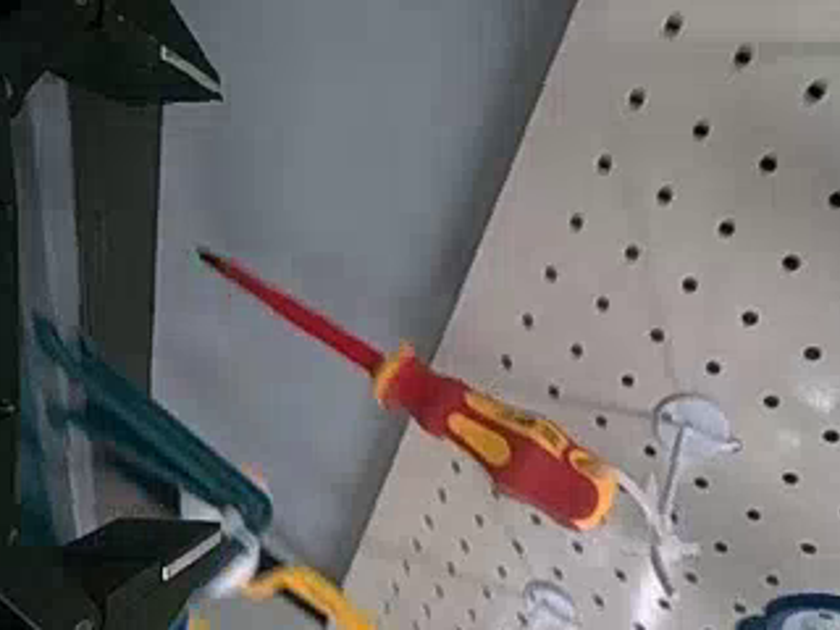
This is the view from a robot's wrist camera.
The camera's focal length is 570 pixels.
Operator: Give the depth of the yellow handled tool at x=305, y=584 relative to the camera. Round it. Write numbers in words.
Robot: Thirteen inches.
